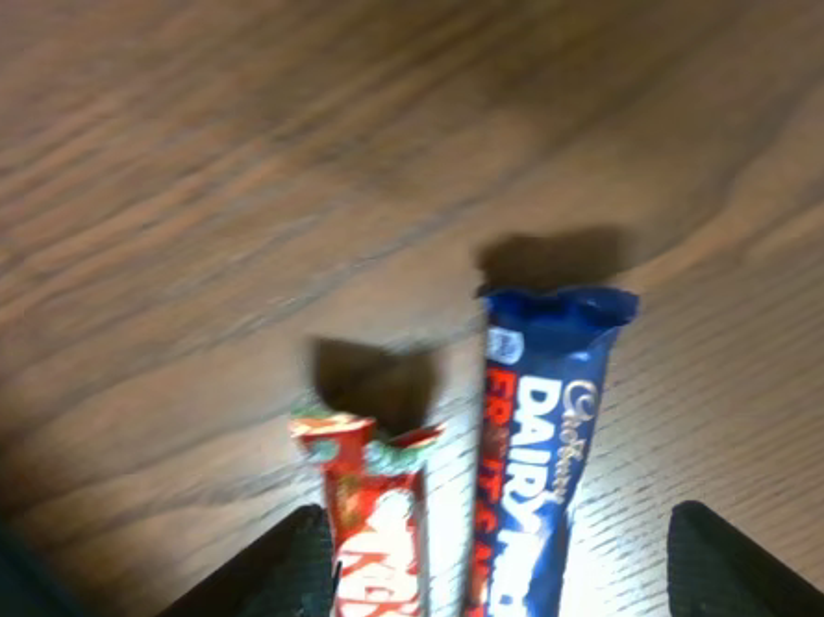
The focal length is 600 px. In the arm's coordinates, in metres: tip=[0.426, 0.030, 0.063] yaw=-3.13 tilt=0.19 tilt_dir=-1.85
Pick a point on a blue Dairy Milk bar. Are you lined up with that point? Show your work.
Blue Dairy Milk bar: pixel (536, 445)
Spot straight below the gripper: (480, 410)
Gap right in the picture ~ 0.013 m
Gap up in the picture ~ -0.007 m
Picture right, in the arm's axes = (cos(yaw), sin(yaw)) = (cos(-3.13), sin(-3.13)) = (-1.000, -0.012)
Picture up, in the arm's axes = (-sin(yaw), cos(yaw)) = (0.012, -1.000)
Move = gap right * picture right + gap up * picture up = 0.013 * (-1.000, -0.012) + (-0.007) * (0.012, -1.000) = (-0.013, 0.007) m
Goal = tip + move = (0.426, 0.030) + (-0.013, 0.007) = (0.413, 0.037) m
Length of the move = sqrt((-0.013)**2 + 0.007**2) = 0.015 m
Lined up (within 0.02 m)? 0.015 < 0.02, so yes
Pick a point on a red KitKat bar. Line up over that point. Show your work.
Red KitKat bar: pixel (376, 554)
Spot straight below the gripper: (480, 410)
Gap right in the picture ~ -0.027 m
Gap up in the picture ~ -0.039 m
Picture right, in the arm's axes = (cos(yaw), sin(yaw)) = (cos(-3.13), sin(-3.13)) = (-1.000, -0.012)
Picture up, in the arm's axes = (-sin(yaw), cos(yaw)) = (0.012, -1.000)
Move = gap right * picture right + gap up * picture up = -0.027 * (-1.000, -0.012) + (-0.039) * (0.012, -1.000) = (0.027, 0.039) m
Goal = tip + move = (0.426, 0.030) + (0.027, 0.039) = (0.453, 0.069) m
Length of the move = sqrt(0.027**2 + 0.039**2) = 0.047 m
Lined up before moving (within 0.02 m)? 0.047 >= 0.02, so no
